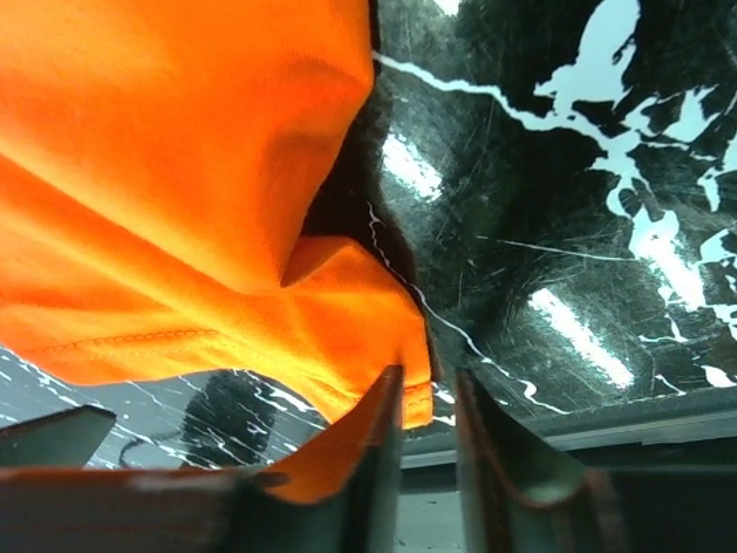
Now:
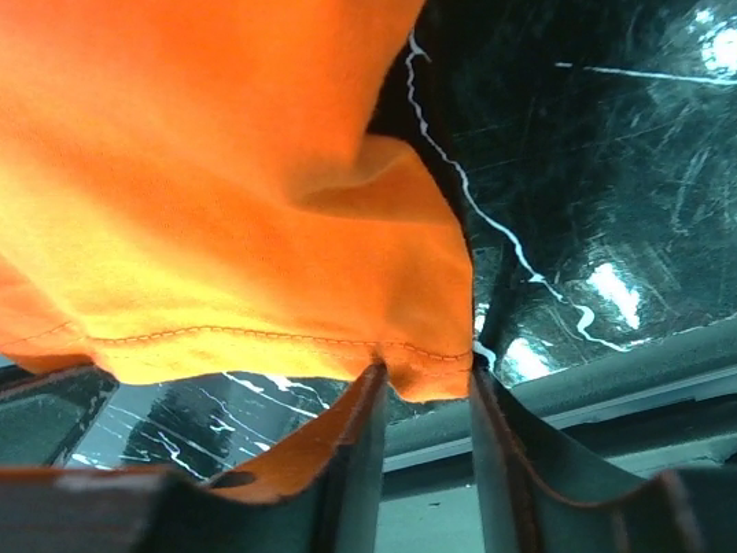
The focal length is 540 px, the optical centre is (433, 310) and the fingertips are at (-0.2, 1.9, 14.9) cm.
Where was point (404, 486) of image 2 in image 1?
[407, 485]
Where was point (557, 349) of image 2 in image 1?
[512, 406]
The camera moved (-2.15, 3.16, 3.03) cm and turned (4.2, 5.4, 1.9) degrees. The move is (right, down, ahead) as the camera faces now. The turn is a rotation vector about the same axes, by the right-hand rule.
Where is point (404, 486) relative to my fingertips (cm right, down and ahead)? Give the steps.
In image 1: (407, 485)
Lens distortion: small
Corrected for the turn = (407, 485) rotated by (-4.2, -5.4, -1.9) degrees = (361, 533)
Parallax in y = 533 - 486 = 47 px
Pixels from centre = 533 - 310 = 223 px
Depth = (focal length * move down - pixels from centre * move ahead) / parallax = (540 * 3.16 - 223 * 3.03) / 47 = (1706.4 - 675.69) / 47 = 1030.71 / 47 = 21.9 cm
Right of the camera = (x - centre x) * depth / focal length = (404 - 433) * 21.9 / 540 = -1.2 cm
Down from the camera = (y - centre y) * depth / focal length = (486 - 310) * 21.9 / 540 = 7.1 cm
From the fingertips = (right, down, depth) - fingertips = (-1.2, 7.1, 21.9) - (-0.2, 1.9, 14.9) = (-1.0, 5.2, 7.0) cm
Is that point where the fingertips would close? no
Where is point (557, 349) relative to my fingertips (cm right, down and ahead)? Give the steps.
In image 1: (512, 406)
Lens distortion: small
Corrected for the turn = (512, 406) rotated by (-4.2, -5.4, -1.9) degrees = (465, 444)
Parallax in y = 444 - 349 = 95 px
Pixels from centre = 444 - 310 = 134 px
Depth = (focal length * move down - pixels from centre * move ahead) / parallax = (540 * 3.16 - 134 * 3.03) / 95 = (1706.4 - 406.02) / 95 = 1300.38 / 95 = 13.7 cm
Right of the camera = (x - centre x) * depth / focal length = (557 - 433) * 13.7 / 540 = 3.1 cm
Down from the camera = (y - centre y) * depth / focal length = (349 - 310) * 13.7 / 540 = 1.0 cm
From the fingertips = (right, down, depth) - fingertips = (3.1, 1.0, 13.7) - (-0.2, 1.9, 14.9) = (3.3, -0.9, -1.2) cm
Is that point where the fingertips would close? maybe
